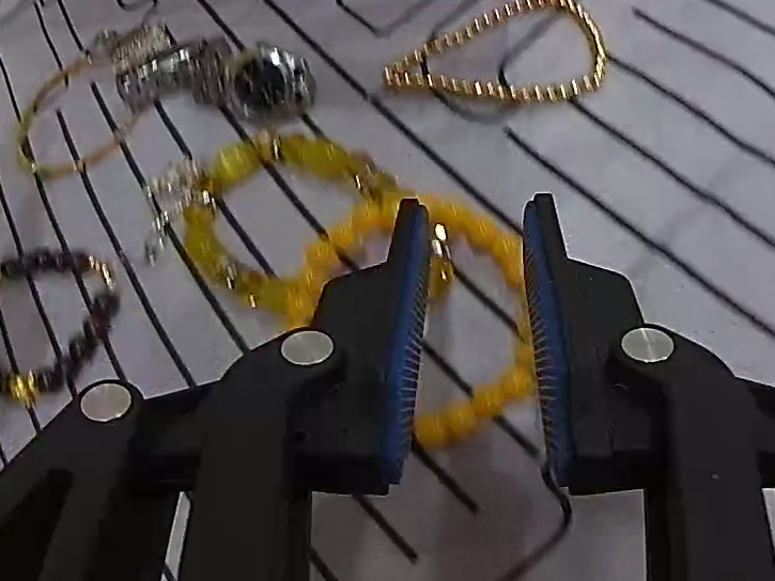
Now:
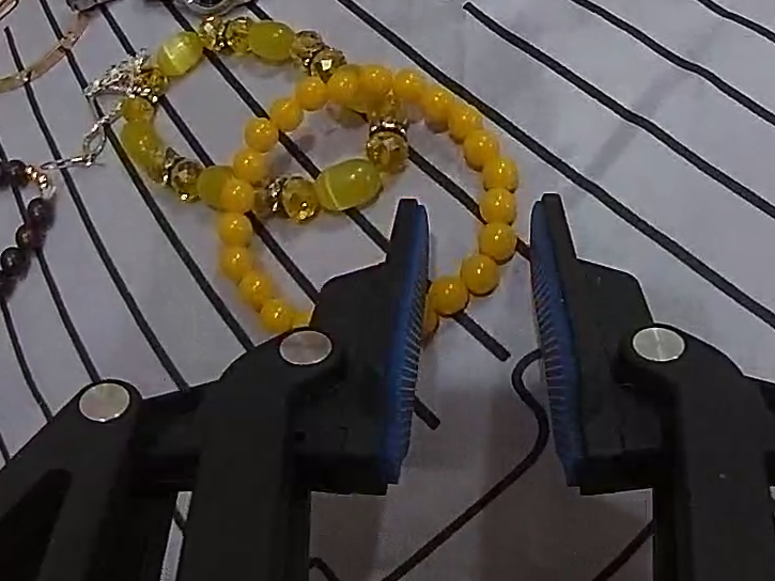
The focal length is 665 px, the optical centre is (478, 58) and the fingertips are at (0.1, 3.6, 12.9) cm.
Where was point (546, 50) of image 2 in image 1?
[581, 180]
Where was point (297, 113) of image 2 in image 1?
[354, 235]
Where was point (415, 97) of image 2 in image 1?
[462, 224]
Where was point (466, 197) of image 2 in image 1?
[505, 315]
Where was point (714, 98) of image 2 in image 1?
[730, 230]
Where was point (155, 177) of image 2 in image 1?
[218, 281]
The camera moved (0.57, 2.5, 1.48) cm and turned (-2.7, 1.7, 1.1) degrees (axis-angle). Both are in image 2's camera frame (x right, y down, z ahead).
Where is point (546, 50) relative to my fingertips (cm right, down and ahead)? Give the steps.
Same point in image 1: (581, 180)
Lens distortion: small
With the camera's turn undone = (581, 180) rotated by (2.7, -1.7, -1.1) degrees = (562, 146)
Parallax in y = 146 − 50 = 96 px
Pixels from centre = 146 − 58 = 88 px
Depth = (focal length × move down − pixels from centre × move ahead) / parallax = (665 × 2.5 − 88 × 1.48) / 96 = (1662.5 − 130.24) / 96 = 1532.26 / 96 = 16.0 cm
Right of the camera = (x − centre x) × depth / focal length = (546 − 478) × 16.0 / 665 = 1.6 cm
Down from the camera = (y − centre y) × depth / focal length = (50 − 58) × 16.0 / 665 = -0.2 cm
From the fingertips = (right, down, depth) − fingertips = (1.6, -0.2, 16.0) − (0.1, 3.6, 12.9) = (1.5, -3.8, 3.1) cm
Between the fingers? no
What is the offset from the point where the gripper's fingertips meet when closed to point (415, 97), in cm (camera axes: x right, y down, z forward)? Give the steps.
Same point in image 1: (462, 224)
Lens distortion: small
With the camera's turn undone = (462, 224) rotated by (2.7, -1.7, -1.1) degrees = (445, 192)
Parallax in y = 192 − 97 = 95 px
Pixels from centre = 192 − 58 = 134 px
Depth = (focal length × move down − pixels from centre × move ahead) / parallax = (665 × 2.5 − 134 × 1.48) / 95 = (1662.5 − 198.32) / 95 = 1464.18 / 95 = 15.4 cm
Right of the camera = (x − centre x) × depth / focal length = (415 − 478) × 15.4 / 665 = -1.5 cm
Down from the camera = (y − centre y) × depth / focal length = (97 − 58) × 15.4 / 665 = 0.9 cm
From the fingertips = (right, down, depth) − fingertips = (-1.5, 0.9, 15.4) − (0.1, 3.6, 12.9) = (-1.6, -2.7, 2.5) cm
Between the fingers? no
